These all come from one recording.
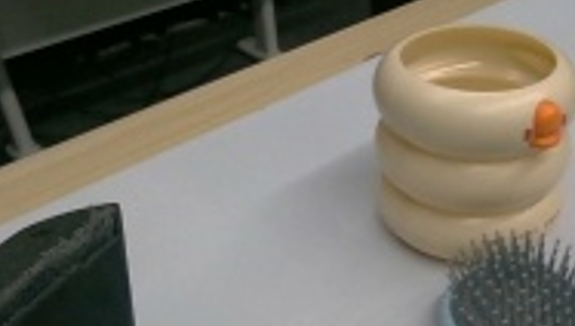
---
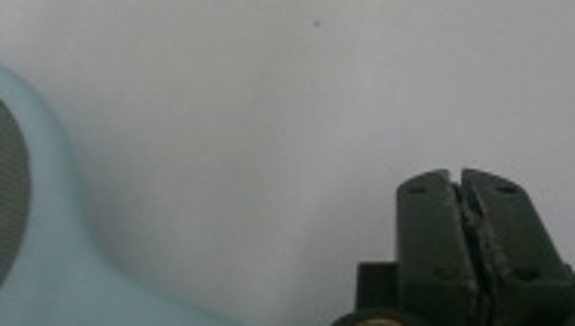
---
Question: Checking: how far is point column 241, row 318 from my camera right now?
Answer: about 13.3 cm

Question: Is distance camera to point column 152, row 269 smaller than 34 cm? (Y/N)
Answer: Y

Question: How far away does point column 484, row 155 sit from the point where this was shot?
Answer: about 13.9 cm

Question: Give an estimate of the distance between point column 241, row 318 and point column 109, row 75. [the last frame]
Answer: about 6.2 cm

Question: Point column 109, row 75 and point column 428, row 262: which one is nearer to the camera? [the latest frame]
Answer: point column 428, row 262

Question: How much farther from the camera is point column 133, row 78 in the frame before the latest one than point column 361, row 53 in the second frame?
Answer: 195.8 cm

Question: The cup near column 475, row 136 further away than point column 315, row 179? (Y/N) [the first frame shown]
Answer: N

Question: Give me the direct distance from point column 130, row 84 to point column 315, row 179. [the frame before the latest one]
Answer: about 173.2 cm

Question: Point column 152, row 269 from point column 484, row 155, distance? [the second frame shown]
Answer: about 7.2 cm

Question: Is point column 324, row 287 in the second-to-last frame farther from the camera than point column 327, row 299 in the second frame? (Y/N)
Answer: Y

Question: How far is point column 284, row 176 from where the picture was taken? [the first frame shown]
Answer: about 42.9 cm

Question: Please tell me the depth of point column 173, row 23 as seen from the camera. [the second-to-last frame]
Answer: about 235.6 cm

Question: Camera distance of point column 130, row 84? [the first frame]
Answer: about 207.3 cm

